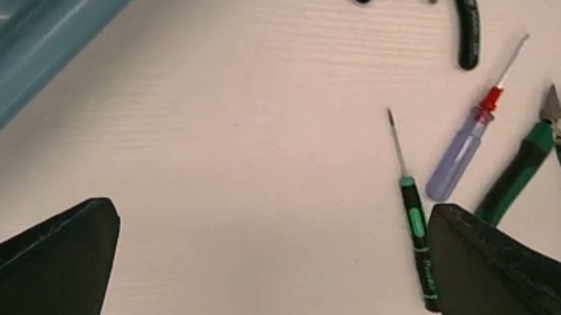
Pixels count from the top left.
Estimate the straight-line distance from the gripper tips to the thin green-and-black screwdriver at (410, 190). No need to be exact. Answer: 26 cm
